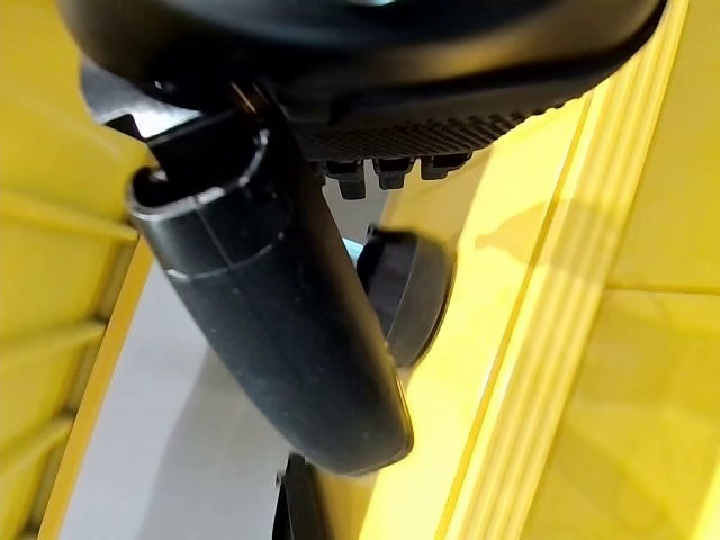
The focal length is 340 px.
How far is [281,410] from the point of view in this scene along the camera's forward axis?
66mm

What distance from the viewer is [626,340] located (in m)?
0.219

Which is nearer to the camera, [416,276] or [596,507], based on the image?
[596,507]

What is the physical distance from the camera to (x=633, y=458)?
19.3 cm

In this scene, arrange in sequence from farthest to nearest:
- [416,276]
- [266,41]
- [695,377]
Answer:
1. [416,276]
2. [695,377]
3. [266,41]

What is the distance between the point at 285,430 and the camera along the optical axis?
0.071 metres

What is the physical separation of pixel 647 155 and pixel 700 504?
217 millimetres

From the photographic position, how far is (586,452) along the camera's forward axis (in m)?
0.215

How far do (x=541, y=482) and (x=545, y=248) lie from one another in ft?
0.514

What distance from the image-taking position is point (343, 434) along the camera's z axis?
70mm

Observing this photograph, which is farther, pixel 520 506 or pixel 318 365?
pixel 520 506

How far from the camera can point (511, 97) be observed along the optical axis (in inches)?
2.19

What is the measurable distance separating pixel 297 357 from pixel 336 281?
0.015 meters

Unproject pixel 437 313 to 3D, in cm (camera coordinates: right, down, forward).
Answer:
(7.1, 3.0, 30.9)

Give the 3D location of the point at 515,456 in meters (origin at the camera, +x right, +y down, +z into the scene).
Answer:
(0.101, 0.114, 0.220)

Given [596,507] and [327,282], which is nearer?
[327,282]

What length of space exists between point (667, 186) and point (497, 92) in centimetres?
25.8

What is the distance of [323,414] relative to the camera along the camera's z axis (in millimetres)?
67

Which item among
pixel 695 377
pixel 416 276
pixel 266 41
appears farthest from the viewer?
pixel 416 276

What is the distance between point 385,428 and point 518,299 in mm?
190

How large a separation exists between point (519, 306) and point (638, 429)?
0.308 feet

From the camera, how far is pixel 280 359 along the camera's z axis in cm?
6.1

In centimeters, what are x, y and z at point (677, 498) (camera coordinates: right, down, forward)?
(16.2, 11.2, 16.9)
